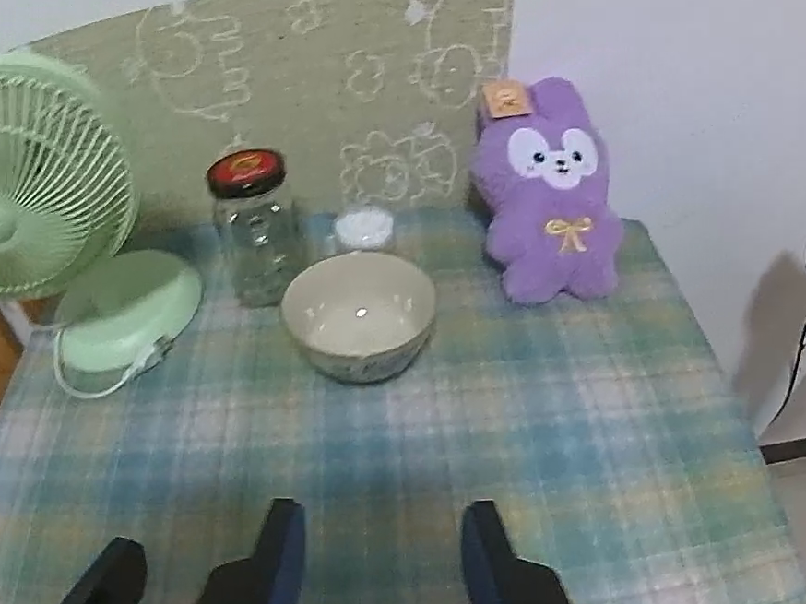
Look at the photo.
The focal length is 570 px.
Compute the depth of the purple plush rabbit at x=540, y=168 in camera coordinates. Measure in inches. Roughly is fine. About 19 inches
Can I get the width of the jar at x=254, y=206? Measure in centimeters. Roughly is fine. About 7 centimeters
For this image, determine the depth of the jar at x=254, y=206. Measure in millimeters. About 461 millimeters
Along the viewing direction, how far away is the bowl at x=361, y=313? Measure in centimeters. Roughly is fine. About 48 centimeters
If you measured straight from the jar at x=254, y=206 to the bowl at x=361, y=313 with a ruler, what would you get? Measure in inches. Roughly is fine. About 5 inches
